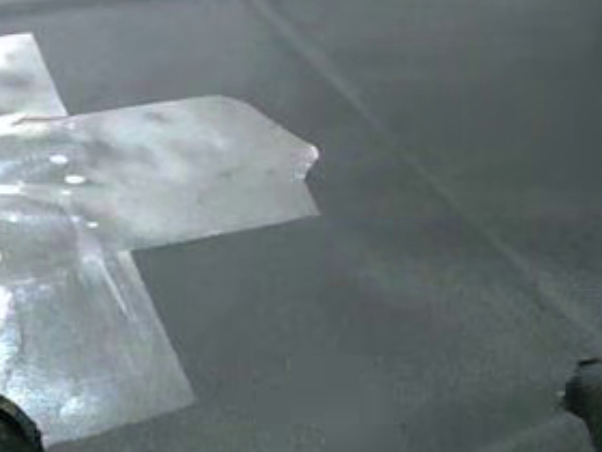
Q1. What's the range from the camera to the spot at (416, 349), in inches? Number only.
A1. 8.3

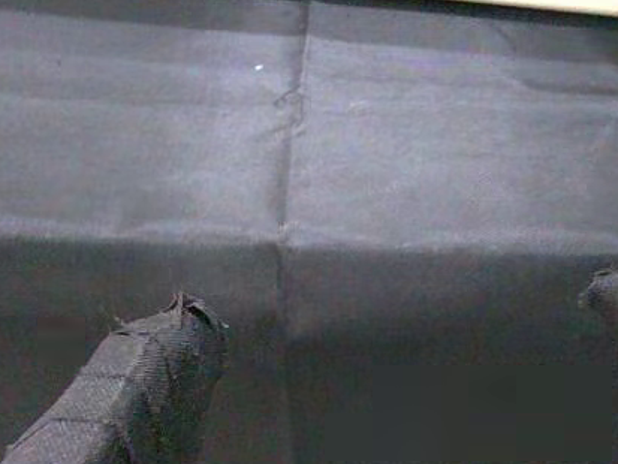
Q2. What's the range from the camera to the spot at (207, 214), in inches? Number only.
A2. 9.1

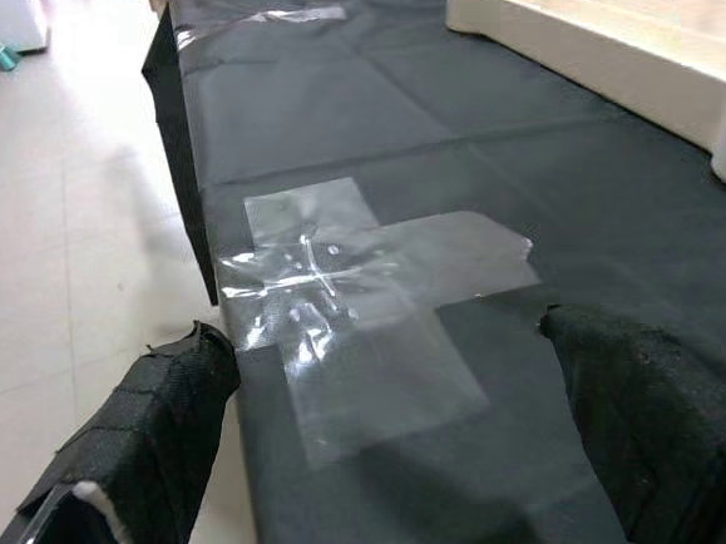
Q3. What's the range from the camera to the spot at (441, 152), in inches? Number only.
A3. 12.2

